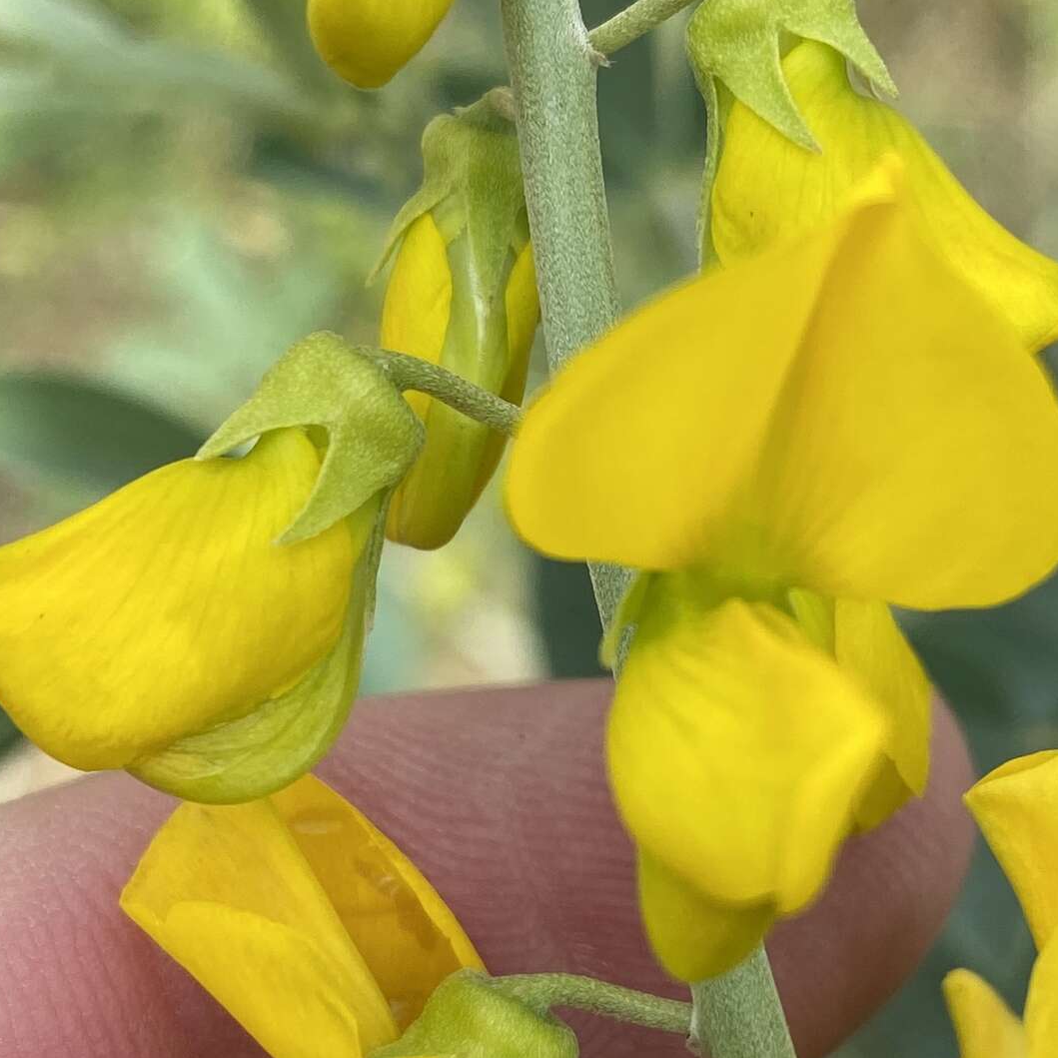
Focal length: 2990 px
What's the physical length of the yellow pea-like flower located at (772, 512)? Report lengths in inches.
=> 1.1 inches.
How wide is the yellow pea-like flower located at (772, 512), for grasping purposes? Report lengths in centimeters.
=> 1.7 centimeters.
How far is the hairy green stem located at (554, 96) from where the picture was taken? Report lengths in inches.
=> 4.4 inches.
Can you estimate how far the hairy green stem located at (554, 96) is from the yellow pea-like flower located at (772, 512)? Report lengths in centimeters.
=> 2.1 centimeters.
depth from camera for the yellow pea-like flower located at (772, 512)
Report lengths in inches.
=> 4.0 inches.
